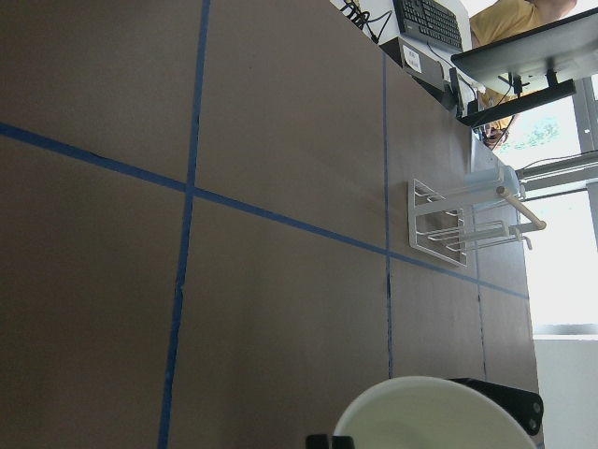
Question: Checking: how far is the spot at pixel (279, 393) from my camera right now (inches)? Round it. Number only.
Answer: 20

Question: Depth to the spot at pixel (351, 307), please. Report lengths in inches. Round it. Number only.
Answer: 25

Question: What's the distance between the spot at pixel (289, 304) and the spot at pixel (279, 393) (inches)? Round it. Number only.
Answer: 4

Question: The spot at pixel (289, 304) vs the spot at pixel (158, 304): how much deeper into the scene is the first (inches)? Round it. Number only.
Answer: 5

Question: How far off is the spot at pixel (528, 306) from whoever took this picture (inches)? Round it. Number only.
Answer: 50

